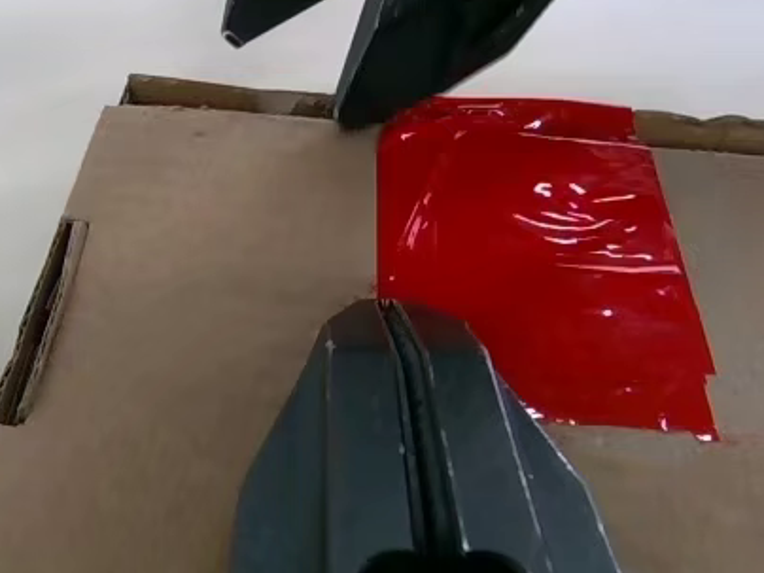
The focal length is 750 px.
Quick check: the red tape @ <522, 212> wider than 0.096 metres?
no

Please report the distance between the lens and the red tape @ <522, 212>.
Estimated at 0.115 metres.

